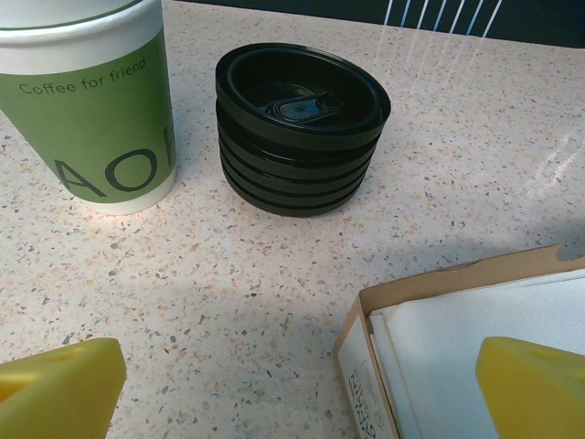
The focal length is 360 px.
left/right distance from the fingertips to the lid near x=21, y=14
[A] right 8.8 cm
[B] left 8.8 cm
[B] left 8.8 cm
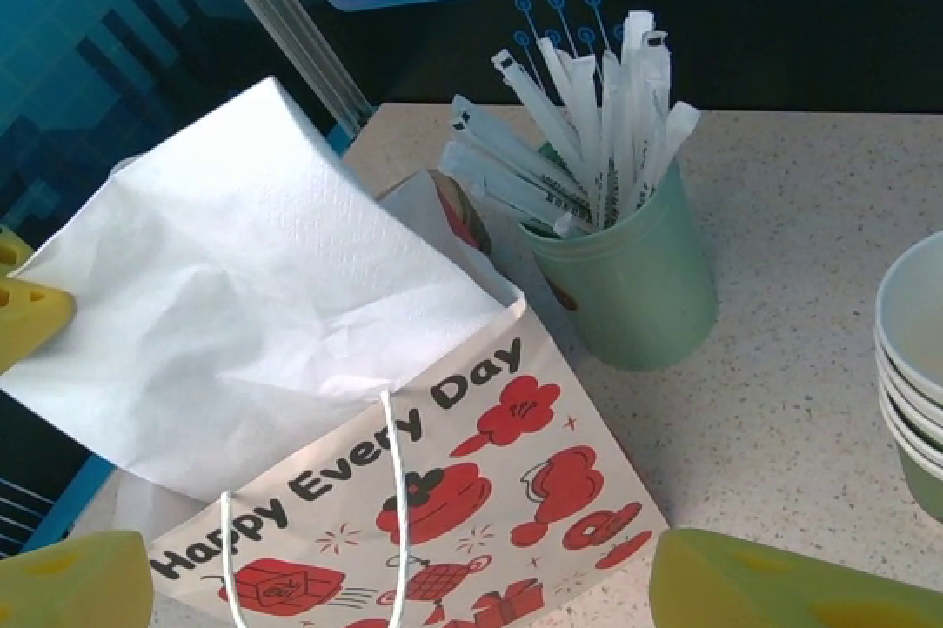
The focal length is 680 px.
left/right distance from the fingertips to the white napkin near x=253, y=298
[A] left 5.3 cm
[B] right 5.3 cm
[A] left 5.3 cm
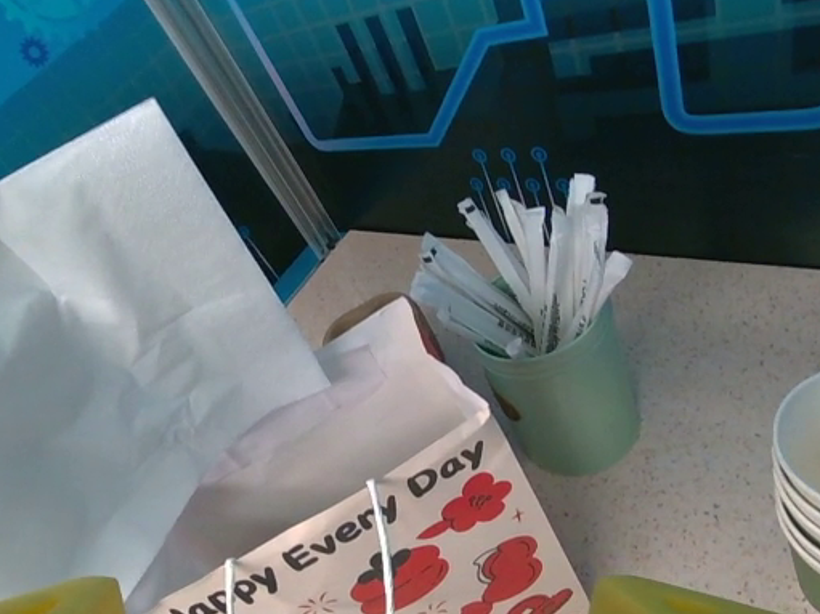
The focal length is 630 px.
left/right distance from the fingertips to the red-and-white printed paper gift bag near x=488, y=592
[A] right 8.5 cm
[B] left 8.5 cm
[A] right 8.5 cm
